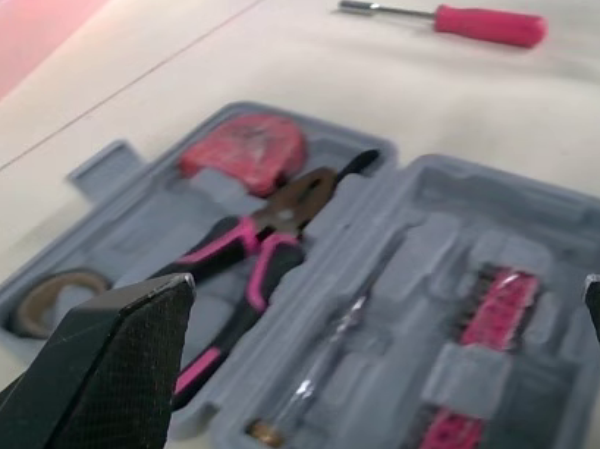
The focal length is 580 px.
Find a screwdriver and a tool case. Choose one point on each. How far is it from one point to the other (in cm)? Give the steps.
Screwdriver: pixel (489, 25), depth ≈ 44.7 cm
Tool case: pixel (433, 223), depth ≈ 28.6 cm
Offset across the image ≈ 17.4 cm
Depth offset = 44.7 - 28.6 = 16.1 cm
Total distance = √(offset across the image² + depth offset²) = √(17.4² + 16.1²) = 23.7 cm
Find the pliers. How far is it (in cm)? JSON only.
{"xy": [267, 234], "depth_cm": 28.8}
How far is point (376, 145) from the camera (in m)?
0.33
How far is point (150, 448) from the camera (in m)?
0.08
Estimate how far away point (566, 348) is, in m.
0.23
